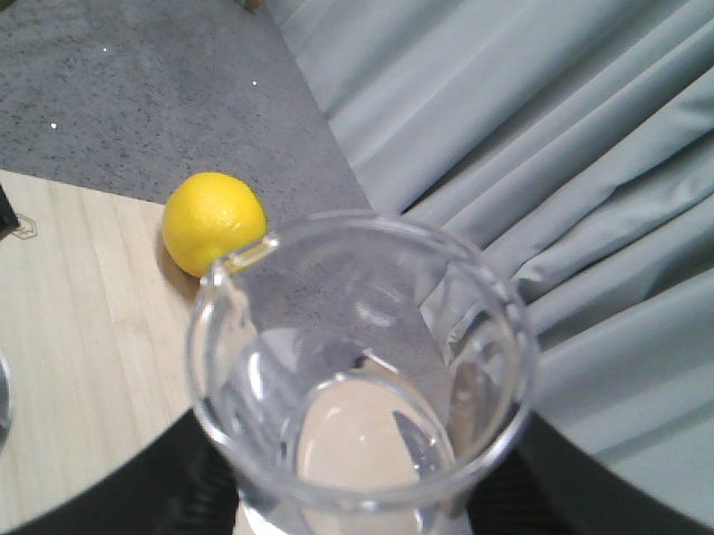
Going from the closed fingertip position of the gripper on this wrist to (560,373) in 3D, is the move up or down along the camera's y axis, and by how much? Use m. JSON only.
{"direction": "down", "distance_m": 0.090}

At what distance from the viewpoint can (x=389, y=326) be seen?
0.401ft

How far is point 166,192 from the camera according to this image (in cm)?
43.0

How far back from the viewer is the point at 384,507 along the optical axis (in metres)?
0.069

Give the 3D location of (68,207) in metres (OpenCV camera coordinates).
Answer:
(-0.172, -0.028, 0.323)

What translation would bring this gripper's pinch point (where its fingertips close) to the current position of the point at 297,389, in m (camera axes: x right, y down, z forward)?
(-0.014, -0.003, 0.001)

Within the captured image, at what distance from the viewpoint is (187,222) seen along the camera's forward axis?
1.088ft

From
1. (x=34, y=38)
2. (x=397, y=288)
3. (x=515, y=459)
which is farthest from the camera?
(x=34, y=38)

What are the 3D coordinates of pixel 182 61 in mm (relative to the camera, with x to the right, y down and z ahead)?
(-184, -199, 566)

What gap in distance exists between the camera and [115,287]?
318mm

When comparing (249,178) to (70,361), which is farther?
(249,178)

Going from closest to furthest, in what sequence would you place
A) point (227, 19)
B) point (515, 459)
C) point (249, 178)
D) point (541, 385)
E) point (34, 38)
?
point (515, 459)
point (34, 38)
point (249, 178)
point (541, 385)
point (227, 19)

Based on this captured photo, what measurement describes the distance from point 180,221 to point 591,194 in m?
0.402

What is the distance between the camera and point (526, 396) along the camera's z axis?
0.097m

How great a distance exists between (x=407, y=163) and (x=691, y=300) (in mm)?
348

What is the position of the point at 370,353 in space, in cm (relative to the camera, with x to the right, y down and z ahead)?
(0.2, 2.3, 12.7)

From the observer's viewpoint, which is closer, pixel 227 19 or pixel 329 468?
pixel 329 468

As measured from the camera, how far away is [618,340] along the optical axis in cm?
53.5

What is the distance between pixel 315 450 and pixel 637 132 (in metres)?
0.529

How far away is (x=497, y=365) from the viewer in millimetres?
103

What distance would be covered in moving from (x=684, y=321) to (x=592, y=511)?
1.716 feet

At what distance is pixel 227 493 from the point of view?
9.0 cm

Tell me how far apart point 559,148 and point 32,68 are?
47.8cm

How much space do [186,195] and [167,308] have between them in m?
0.071

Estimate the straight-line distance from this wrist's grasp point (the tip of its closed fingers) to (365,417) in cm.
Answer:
0.7

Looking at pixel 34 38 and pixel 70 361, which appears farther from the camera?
pixel 34 38

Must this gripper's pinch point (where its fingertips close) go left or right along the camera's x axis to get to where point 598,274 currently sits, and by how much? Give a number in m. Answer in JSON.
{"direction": "right", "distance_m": 0.234}
